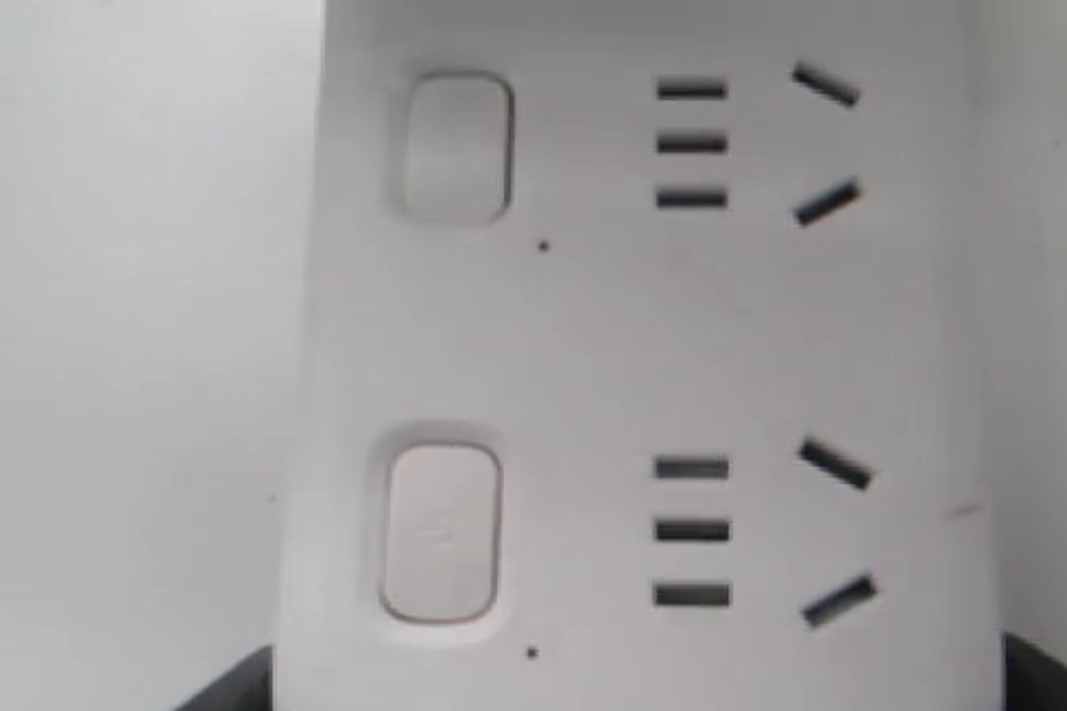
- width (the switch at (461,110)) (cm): 1
